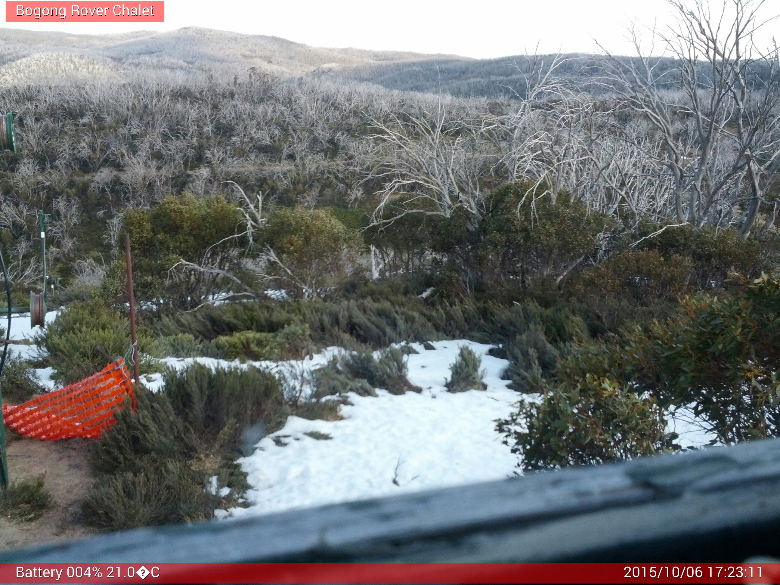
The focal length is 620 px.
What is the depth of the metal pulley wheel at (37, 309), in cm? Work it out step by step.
Edge pixels: (32, 291), (32, 327)
True size ≈ 30.3 cm
Size in pixels = 327 − 291 = 36 px
Distance = focal length × true size ÷ size in pixels = 620 × 30.3 ÷ 36 = 521.8 cm
